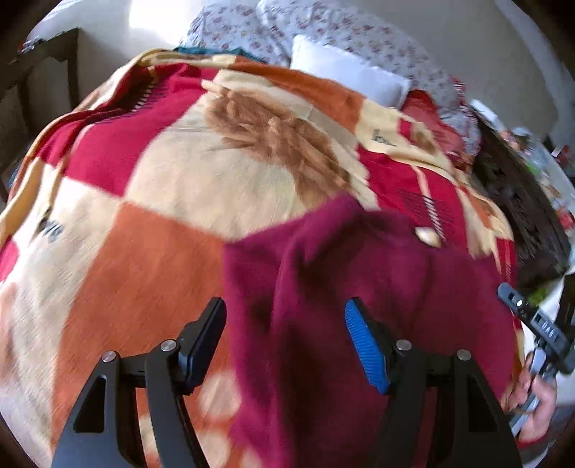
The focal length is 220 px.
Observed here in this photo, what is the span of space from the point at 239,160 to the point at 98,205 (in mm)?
136

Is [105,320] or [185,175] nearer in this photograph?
[105,320]

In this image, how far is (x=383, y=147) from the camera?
34.5cm

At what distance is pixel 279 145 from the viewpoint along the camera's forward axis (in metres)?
0.222

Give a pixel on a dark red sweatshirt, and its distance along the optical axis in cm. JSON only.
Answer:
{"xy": [359, 273], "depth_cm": 16.0}

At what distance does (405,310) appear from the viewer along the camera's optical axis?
156 millimetres

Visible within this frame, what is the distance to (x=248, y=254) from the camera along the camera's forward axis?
0.146 m

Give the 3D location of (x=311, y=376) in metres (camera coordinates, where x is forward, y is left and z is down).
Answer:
(0.119, -0.016, 0.083)

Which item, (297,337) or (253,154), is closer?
(297,337)

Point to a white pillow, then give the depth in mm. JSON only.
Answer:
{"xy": [345, 71], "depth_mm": 494}

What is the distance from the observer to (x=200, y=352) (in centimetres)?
7.2

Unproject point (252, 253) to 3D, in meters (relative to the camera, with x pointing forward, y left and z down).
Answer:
(0.146, 0.022, 0.007)

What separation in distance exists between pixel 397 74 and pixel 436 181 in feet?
1.801

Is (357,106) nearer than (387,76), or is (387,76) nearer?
(357,106)

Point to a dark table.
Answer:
(70, 67)

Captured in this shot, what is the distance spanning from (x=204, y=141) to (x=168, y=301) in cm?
14.2

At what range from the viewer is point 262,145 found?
0.686 feet

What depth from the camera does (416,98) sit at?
0.592 m

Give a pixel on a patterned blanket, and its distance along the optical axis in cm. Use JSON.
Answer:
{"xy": [150, 223], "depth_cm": 14.9}

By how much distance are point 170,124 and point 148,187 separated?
79mm

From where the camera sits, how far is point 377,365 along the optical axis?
0.068 metres
